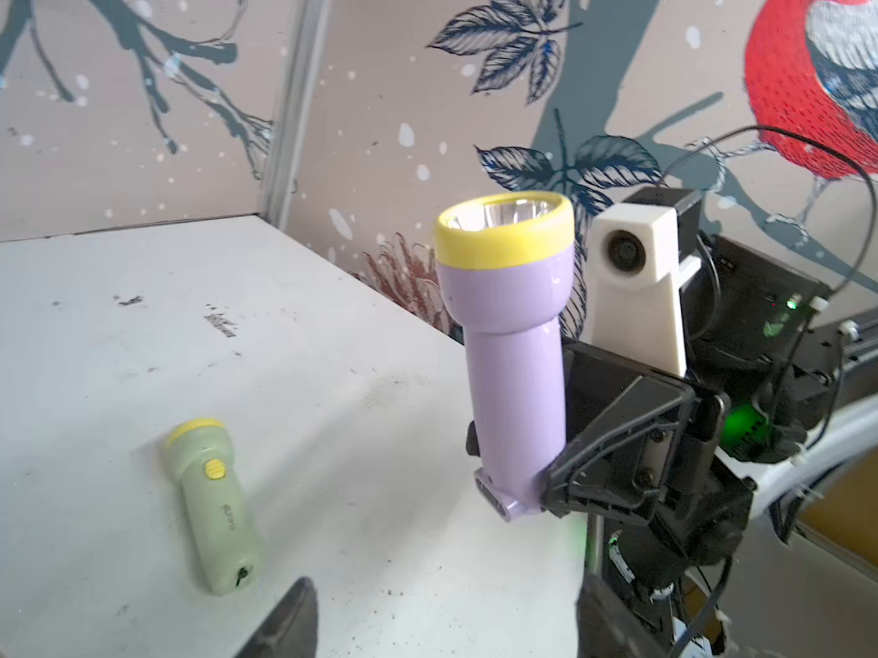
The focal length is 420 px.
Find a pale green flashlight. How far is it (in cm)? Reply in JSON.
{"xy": [200, 454], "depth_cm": 31.1}
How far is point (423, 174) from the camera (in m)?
0.714
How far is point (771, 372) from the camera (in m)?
0.265
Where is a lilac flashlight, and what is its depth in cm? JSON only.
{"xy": [506, 236], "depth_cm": 11.9}
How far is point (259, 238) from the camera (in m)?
0.713
